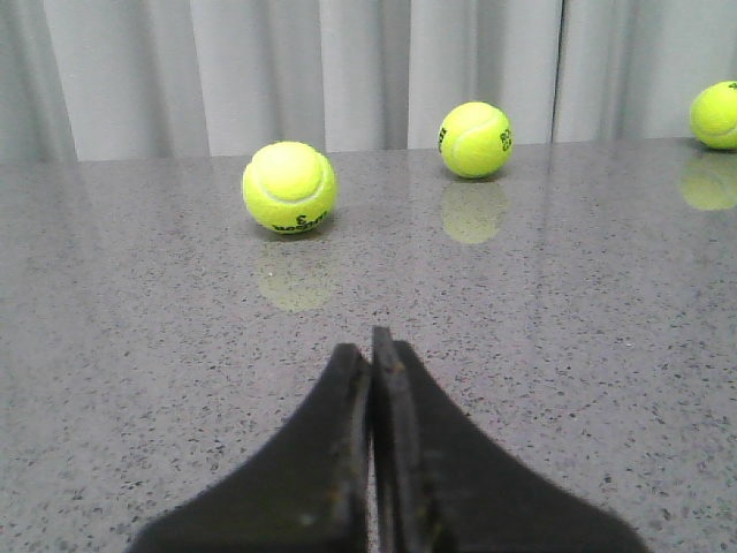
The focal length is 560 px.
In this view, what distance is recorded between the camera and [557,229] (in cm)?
40.9

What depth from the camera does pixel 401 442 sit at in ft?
0.272

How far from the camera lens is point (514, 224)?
1.388ft

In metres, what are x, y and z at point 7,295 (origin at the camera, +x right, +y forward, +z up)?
(-0.228, 0.359, -0.028)

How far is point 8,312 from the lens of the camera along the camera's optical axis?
337mm

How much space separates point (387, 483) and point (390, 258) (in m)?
0.286

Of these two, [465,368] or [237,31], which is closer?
[465,368]

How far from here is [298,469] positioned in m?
0.071

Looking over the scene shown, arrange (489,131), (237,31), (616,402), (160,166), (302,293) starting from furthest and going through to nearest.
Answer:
1. (160,166)
2. (237,31)
3. (489,131)
4. (302,293)
5. (616,402)

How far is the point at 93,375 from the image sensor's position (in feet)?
0.896

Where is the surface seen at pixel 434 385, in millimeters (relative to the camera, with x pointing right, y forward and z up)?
(11, 99, -23)

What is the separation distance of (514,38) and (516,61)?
24 mm

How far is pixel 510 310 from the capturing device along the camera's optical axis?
1.007 ft

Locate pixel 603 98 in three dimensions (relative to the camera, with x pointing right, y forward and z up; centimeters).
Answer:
(26.3, 63.8, 17.1)

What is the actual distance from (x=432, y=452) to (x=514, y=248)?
1.056 ft

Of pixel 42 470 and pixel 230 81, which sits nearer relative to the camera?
pixel 42 470

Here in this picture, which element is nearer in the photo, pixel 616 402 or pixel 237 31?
pixel 616 402

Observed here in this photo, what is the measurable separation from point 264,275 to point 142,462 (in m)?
0.160

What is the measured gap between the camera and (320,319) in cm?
30.9

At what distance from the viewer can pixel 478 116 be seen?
0.499m

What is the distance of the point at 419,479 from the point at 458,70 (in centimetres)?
61.0

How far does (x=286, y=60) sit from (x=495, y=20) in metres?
0.233

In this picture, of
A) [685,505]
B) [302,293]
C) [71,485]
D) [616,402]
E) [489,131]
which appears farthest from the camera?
[489,131]
